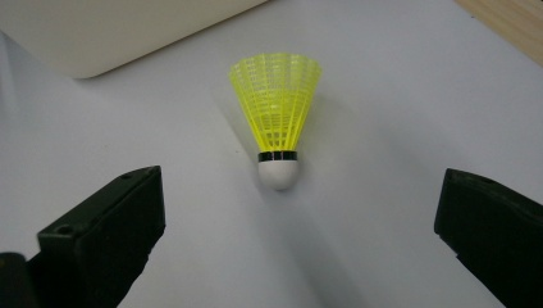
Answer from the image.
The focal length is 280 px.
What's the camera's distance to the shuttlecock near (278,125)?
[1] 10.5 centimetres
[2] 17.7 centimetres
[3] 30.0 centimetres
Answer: 2
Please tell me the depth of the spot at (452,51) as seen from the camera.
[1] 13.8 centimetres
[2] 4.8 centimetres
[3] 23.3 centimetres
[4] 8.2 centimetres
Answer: 3
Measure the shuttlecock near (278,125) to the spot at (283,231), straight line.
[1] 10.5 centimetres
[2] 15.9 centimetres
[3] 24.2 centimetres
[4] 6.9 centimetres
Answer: 4
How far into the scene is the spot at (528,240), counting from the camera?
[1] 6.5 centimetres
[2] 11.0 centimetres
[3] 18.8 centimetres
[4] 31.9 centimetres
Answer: 1
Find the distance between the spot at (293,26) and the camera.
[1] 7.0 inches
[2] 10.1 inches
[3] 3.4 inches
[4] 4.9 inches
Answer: 2
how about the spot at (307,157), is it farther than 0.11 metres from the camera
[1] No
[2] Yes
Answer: 2
